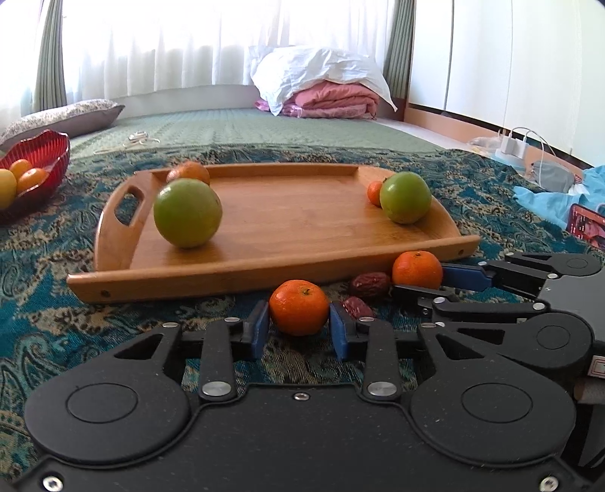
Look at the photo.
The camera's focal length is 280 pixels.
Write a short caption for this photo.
Robot grippers reach for fruit beside a wooden tray.
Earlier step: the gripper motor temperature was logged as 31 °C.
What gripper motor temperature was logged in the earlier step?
The logged gripper motor temperature was 31 °C.
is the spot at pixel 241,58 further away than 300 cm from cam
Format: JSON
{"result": false}
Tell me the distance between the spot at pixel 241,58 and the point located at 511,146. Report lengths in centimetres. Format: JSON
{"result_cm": 142.8}
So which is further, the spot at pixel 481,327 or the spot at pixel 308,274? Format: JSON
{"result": "spot at pixel 308,274"}
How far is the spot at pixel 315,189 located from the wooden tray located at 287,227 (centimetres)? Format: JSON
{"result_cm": 11.6}
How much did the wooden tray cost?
Can't tell from the photo.
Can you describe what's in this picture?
A black gripper holds a small orange fruit in front of a wooden tray with green and orange fruit on a patterned cloth, with a second gripper at the right and a bed-like surface and curtains behind.
